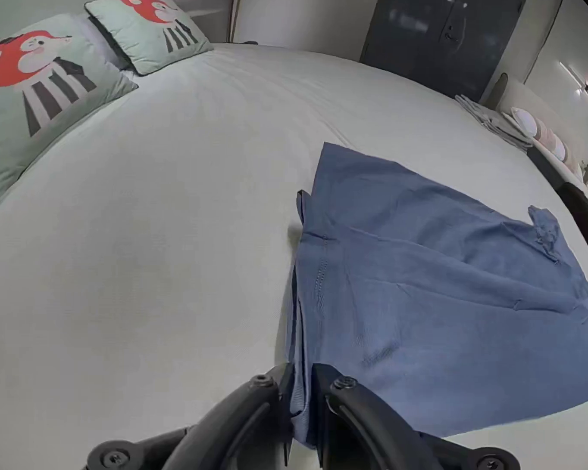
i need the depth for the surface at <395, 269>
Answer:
Seen from the camera, the surface at <395, 269> lies at a depth of 7.4 in.
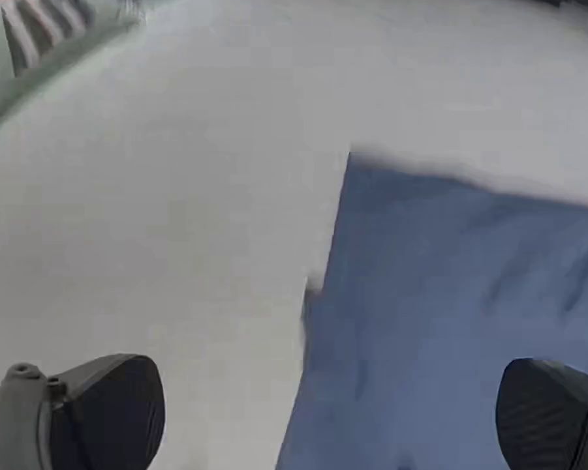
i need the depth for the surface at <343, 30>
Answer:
Seen from the camera, the surface at <343, 30> lies at a depth of 22.6 in.
